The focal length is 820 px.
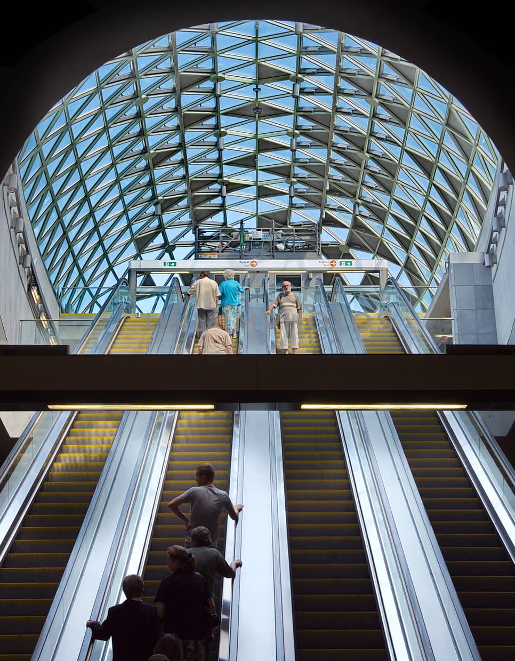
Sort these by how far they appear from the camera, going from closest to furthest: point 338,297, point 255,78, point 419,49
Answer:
1. point 419,49
2. point 338,297
3. point 255,78

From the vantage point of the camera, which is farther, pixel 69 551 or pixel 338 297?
pixel 338 297

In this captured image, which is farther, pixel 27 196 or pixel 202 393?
pixel 27 196

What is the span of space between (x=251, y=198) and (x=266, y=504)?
130 feet

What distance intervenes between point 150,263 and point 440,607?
958 inches

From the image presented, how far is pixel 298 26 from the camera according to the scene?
32.8m

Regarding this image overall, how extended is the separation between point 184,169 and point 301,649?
1479 inches

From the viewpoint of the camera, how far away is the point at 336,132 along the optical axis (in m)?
39.7

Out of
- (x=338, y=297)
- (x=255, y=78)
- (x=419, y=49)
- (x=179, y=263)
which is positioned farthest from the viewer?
(x=255, y=78)

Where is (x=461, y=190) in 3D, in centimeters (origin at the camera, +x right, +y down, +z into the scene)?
(851, -586, 3401)

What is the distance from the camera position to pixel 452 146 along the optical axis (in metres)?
32.8

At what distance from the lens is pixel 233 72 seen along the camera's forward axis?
36579mm

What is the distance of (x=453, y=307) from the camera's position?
73.6 feet

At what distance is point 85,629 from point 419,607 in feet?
10.9

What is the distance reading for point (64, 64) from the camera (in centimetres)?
960

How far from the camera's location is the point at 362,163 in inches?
1633

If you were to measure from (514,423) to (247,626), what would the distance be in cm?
751

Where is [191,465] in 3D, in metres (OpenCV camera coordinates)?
(-1.01, 2.05, 12.56)

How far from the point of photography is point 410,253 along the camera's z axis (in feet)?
151

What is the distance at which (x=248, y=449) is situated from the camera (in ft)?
39.8

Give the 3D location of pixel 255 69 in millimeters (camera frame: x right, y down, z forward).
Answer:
(-82, -11642, 36410)

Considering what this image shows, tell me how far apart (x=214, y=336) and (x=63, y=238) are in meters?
27.6

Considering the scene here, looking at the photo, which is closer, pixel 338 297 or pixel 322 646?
pixel 322 646
